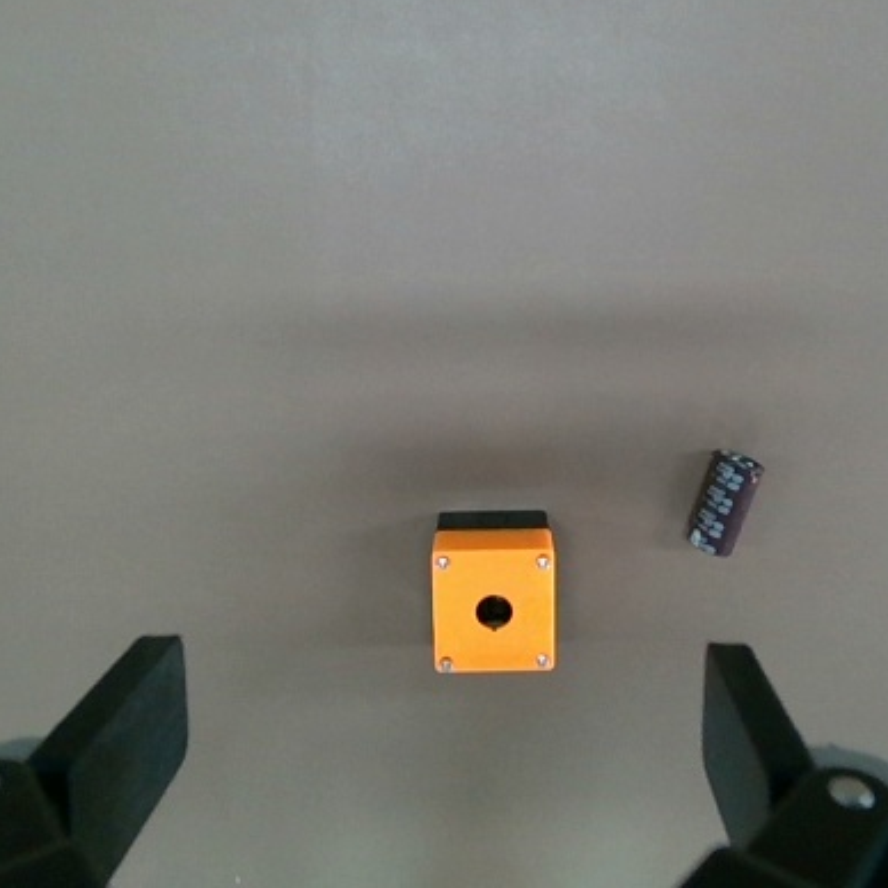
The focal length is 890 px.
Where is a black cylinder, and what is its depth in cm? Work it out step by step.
Location: (726, 502)
Edges: (705, 553), (740, 454)
Span in the image = sqrt((740 - 705)^2 + (553 - 454)^2) = 105 px
True span ≈ 6.7 cm
Distance = focal length * true span / span in the image = 890 * 6.7 / 105 = 56.8 cm
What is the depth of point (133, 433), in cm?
55.9
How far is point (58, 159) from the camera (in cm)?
52.5
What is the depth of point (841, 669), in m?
0.603
